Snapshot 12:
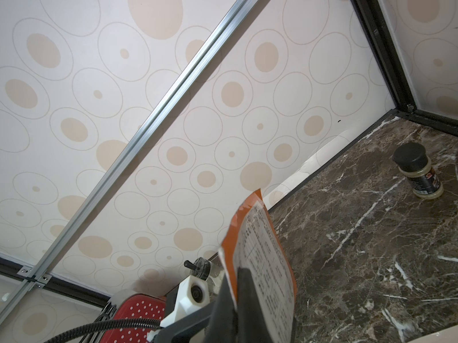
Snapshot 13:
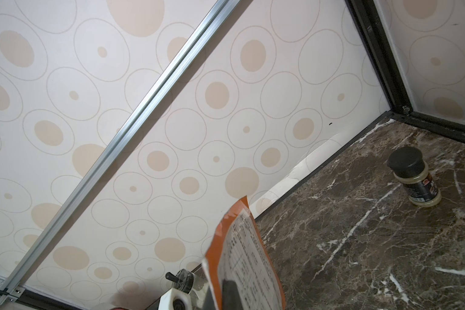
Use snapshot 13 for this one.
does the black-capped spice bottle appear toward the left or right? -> right
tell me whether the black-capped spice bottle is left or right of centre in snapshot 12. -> right
